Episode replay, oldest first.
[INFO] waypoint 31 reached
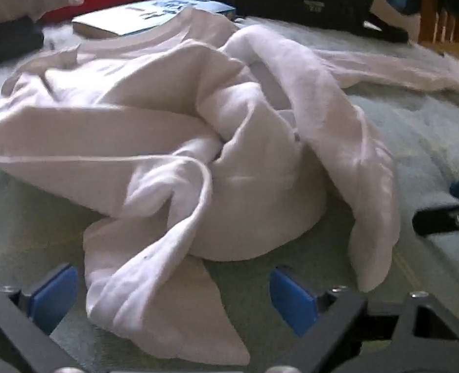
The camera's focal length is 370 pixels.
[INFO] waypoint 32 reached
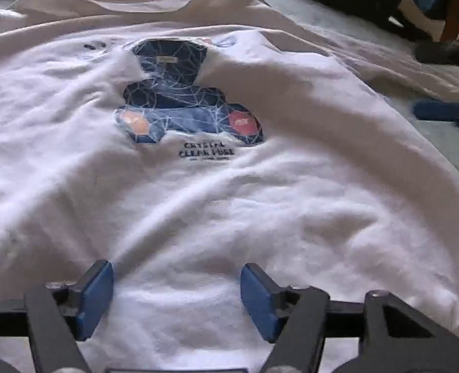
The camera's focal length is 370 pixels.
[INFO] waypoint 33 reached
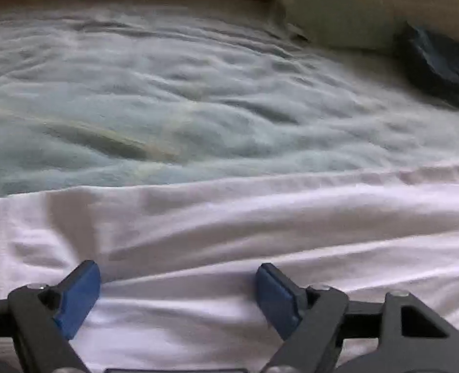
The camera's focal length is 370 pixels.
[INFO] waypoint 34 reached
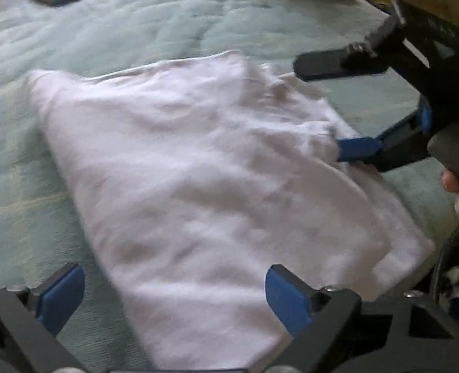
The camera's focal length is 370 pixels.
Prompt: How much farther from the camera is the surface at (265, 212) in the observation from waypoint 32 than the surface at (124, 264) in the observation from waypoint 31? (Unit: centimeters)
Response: 2.8

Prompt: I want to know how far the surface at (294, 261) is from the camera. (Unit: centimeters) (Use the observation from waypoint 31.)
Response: 20.3

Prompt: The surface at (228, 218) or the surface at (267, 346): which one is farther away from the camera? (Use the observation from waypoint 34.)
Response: surface at (228, 218)

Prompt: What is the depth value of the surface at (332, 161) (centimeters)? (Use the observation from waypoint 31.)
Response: 16.5

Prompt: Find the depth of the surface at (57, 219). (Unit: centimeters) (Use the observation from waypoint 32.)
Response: 15.9

